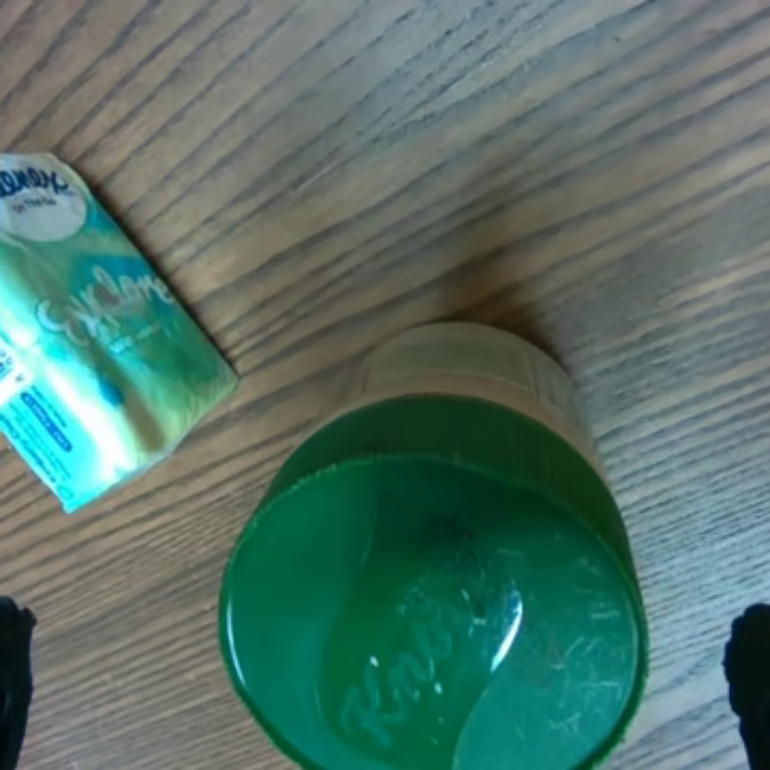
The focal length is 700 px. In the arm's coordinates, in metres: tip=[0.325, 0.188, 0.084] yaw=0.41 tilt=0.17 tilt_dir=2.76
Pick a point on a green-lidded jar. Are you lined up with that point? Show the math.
Green-lidded jar: at (437, 578)
Spot straight below the gripper: (401, 609)
Offset right in the image ≈ 0.005 m
Offset up in the image ≈ 0.007 m
Image right, in the arm's axes = (cos(yaw), sin(yaw)) = (cos(0.41), sin(0.41)) = (0.917, 0.399)
Image up, in the arm's axes = (-sin(yaw), cos(yaw)) = (-0.399, 0.917)
Move = offset right * image right + offset up * image up = 0.005 * (0.917, 0.399) + 0.007 * (-0.399, 0.917) = (0.002, 0.008) m
Goal = tip + move = (0.325, 0.188) + (0.002, 0.008) = (0.327, 0.196) m
Length of the move = sqrt(0.002^2 + 0.008^2) = 0.008 m
Lined up (within 0.02 m)? 0.008 < 0.02, so yes
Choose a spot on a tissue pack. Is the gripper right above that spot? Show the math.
Tissue pack: at (37, 321)
Spot straight below the gripper: (401, 609)
Offset right in the image ≈ -0.077 m
Offset up in the image ≈ 0.033 m
Image right, in the arm's axes = (cos(yaw), sin(yaw)) = (cos(0.41), sin(0.41)) = (0.917, 0.399)
Image up, in the arm's axes = (-sin(yaw), cos(yaw)) = (-0.399, 0.917)
Move = offset right * image right + offset up * image up = -0.077 * (0.917, 0.399) + 0.033 * (-0.399, 0.917) = (-0.084, 0.000) m
Goal = tip + move = (0.325, 0.188) + (-0.084, 0.000) = (0.241, 0.188) m
Length of the move = sqrt((-0.084)^2 + 0.000^2) = 0.084 m
Lined up (within 0.02 m)? 0.084 >= 0.02, so no
